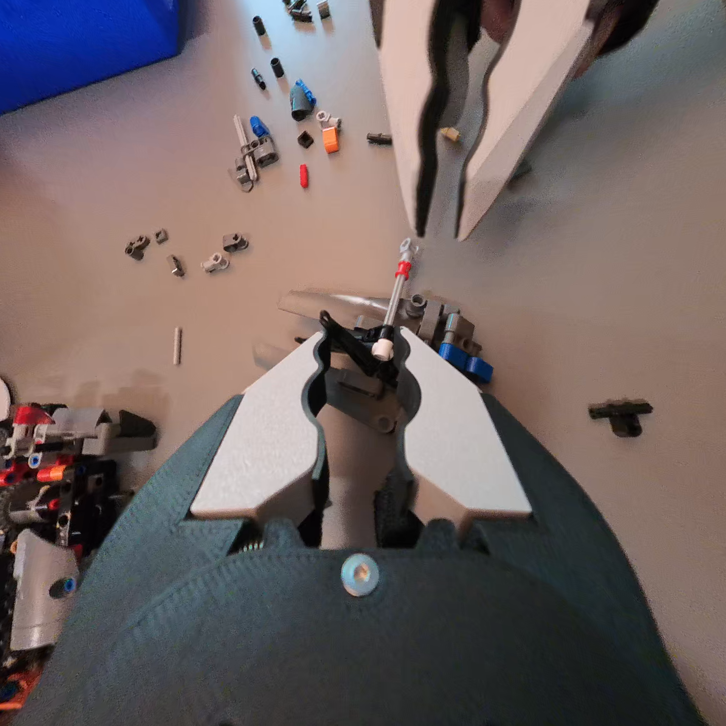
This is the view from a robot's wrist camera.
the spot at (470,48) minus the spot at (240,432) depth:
48 mm
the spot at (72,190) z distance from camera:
242 mm
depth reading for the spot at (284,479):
68 mm
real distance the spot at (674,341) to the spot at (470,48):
160 mm
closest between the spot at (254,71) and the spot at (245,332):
the spot at (245,332)
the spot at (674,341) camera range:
144 mm
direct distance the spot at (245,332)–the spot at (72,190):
205 mm
